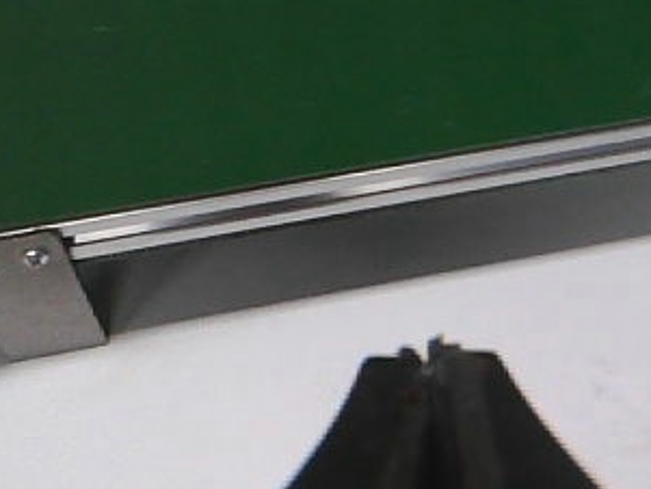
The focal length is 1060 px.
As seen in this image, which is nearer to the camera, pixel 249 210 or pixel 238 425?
pixel 249 210

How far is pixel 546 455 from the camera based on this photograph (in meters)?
0.09

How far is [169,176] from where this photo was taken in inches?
13.31

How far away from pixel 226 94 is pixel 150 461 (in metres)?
0.12

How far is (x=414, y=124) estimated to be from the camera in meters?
0.34

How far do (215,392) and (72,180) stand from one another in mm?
88

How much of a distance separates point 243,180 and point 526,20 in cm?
11.6

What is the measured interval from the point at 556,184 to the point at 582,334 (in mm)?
67

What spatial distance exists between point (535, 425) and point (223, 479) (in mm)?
268

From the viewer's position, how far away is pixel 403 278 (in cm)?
39.2

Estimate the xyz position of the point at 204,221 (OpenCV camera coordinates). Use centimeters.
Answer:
(-3.8, -0.7, 33.9)

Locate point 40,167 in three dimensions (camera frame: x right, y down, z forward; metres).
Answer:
(-0.089, -0.024, 0.343)

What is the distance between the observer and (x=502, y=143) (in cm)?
33.5

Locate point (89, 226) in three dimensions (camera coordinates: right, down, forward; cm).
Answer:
(-7.2, -0.6, 33.4)

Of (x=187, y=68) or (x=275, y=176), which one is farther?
(x=187, y=68)

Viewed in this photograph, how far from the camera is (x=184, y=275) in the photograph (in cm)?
39.9

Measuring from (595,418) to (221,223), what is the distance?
0.14 meters

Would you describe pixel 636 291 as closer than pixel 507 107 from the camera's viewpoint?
No

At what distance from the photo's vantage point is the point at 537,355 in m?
0.37

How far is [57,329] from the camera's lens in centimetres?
37.3

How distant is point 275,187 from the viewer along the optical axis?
13.14 inches
